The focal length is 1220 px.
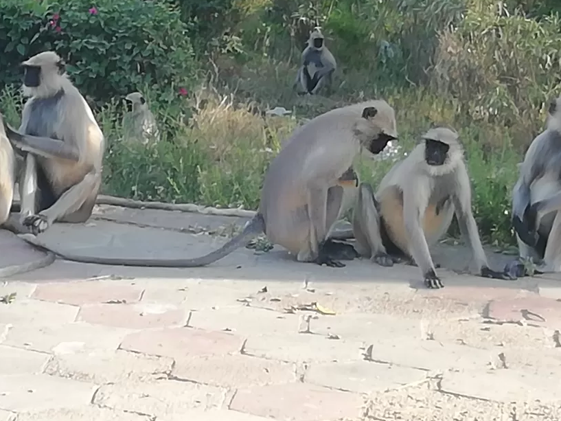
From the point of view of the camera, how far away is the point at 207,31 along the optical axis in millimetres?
9991

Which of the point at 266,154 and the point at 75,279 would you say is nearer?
the point at 75,279

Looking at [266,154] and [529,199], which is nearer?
[529,199]

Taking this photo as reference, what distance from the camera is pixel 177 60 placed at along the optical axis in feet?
28.0

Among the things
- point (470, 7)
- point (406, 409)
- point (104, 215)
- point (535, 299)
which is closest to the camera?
point (406, 409)

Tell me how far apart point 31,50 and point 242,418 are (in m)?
5.01

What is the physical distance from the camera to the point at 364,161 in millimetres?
7119

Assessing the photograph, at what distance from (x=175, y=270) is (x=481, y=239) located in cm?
166

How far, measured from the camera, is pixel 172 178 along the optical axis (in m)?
6.90

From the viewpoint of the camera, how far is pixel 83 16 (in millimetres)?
8194

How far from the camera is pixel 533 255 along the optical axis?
19.0 feet

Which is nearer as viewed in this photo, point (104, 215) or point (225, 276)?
point (225, 276)

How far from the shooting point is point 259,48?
36.8 ft

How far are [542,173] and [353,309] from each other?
4.27 feet

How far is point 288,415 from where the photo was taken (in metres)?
3.96

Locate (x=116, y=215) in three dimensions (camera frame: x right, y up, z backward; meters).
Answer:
(-0.88, -0.03, -6.52)

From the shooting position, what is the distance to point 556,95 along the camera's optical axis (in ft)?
30.5

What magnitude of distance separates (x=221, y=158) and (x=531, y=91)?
3.01 metres

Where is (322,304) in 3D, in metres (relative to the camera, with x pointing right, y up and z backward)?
(0.17, -0.39, -5.11)

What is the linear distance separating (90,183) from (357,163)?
1.58m

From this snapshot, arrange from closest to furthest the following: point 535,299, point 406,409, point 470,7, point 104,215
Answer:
point 406,409 < point 535,299 < point 104,215 < point 470,7

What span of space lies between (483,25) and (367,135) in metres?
4.13

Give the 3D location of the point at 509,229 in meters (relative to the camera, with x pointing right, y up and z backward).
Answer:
(1.14, -0.09, -6.14)
